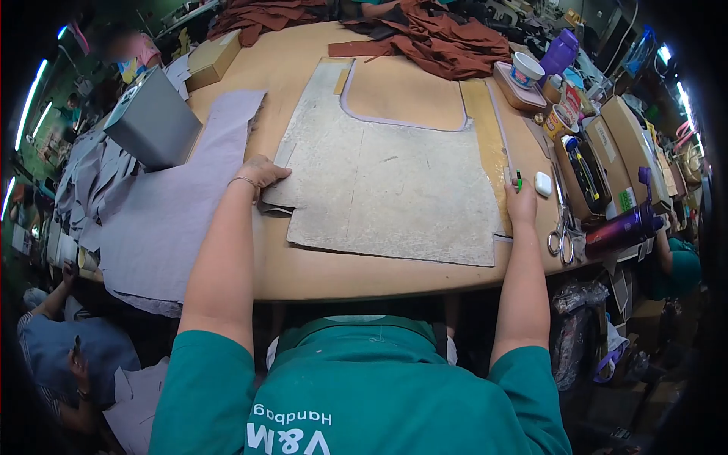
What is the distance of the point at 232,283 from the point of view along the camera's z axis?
0.218 meters

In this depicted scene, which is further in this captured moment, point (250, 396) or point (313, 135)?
point (313, 135)

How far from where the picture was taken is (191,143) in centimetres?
42.2

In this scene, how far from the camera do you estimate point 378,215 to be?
37.6 cm

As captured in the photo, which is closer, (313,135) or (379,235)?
(379,235)

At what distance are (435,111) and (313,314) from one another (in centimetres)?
48.5

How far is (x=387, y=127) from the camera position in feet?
1.391

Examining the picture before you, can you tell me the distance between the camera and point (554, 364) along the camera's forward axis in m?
0.384

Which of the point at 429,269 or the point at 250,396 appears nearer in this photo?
the point at 250,396

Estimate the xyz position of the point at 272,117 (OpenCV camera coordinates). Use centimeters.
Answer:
(-19.8, -25.5, 44.7)

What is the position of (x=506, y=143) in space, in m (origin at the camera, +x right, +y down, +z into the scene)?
(0.326, -0.201, 0.425)

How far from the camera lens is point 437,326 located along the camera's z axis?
1.346ft

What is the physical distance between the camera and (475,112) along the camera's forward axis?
449 mm

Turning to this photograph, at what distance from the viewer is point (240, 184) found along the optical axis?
0.918ft

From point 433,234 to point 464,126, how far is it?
0.871ft

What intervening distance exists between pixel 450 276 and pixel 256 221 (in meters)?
0.337

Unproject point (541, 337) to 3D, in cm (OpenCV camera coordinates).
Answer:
(25.5, 14.8, 23.2)

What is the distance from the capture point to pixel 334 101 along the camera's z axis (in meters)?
0.440

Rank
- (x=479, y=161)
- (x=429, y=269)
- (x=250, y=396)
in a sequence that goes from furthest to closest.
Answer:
1. (x=479, y=161)
2. (x=429, y=269)
3. (x=250, y=396)

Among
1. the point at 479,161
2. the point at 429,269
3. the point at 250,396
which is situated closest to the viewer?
the point at 250,396

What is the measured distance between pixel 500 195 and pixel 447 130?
170 mm

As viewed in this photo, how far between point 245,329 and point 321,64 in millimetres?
611

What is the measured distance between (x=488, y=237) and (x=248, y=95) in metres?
0.587
